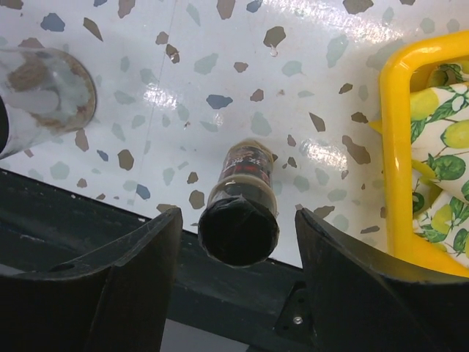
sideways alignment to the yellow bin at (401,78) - Right by 8.5 centimeters.
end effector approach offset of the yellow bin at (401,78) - 5.4 centimeters.
